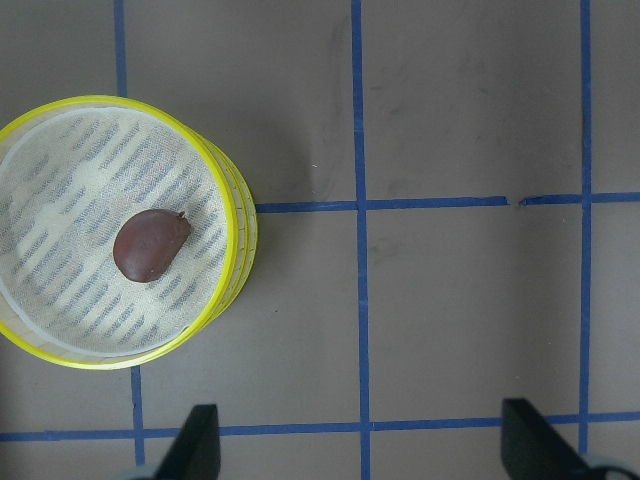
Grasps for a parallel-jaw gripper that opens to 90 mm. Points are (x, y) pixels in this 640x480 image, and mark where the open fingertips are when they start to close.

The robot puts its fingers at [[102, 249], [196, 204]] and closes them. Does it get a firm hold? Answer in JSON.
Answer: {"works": true}

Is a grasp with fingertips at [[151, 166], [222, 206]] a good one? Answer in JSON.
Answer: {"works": false, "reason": "misses"}

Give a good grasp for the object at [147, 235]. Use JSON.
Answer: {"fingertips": [[118, 219], [188, 261]]}

